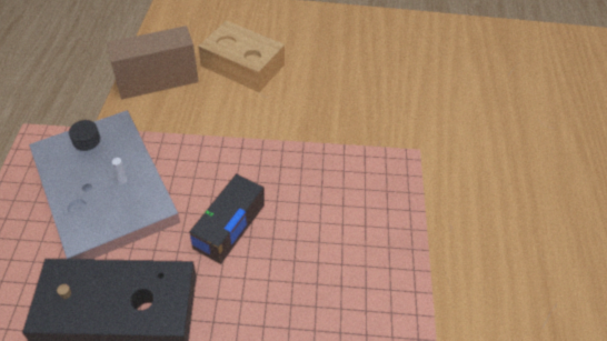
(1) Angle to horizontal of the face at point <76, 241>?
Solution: 0°
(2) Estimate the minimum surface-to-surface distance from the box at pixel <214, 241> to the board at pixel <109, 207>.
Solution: 2.5 centimetres
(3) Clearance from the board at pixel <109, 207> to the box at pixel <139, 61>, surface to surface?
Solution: 3.3 centimetres
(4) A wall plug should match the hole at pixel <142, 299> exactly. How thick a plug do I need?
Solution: 1.7 centimetres
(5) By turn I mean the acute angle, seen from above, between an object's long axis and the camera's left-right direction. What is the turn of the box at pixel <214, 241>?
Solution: 61°
